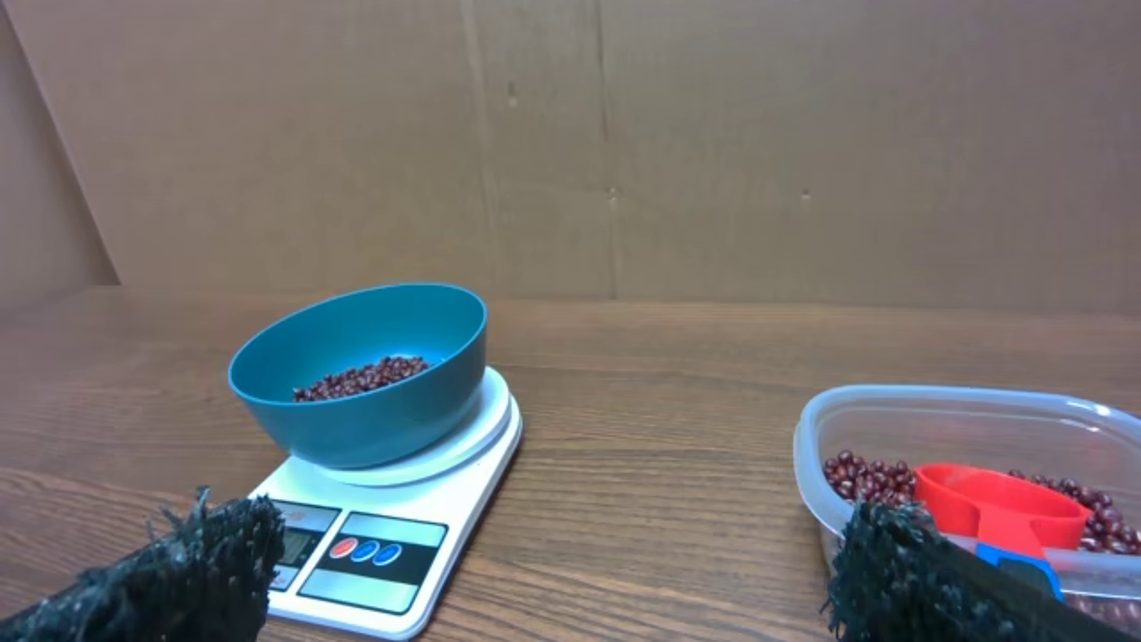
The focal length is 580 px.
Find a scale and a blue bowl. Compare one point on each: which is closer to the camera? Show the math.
Scale: at (382, 519), depth: about 33.9 cm
Blue bowl: at (414, 320), depth: about 47.0 cm
Comparison: 33.9 < 47.0
Closer: scale
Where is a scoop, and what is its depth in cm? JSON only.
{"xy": [992, 507], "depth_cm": 24.3}
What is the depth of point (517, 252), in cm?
66.8
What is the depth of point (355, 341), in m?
0.456
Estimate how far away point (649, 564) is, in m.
0.316
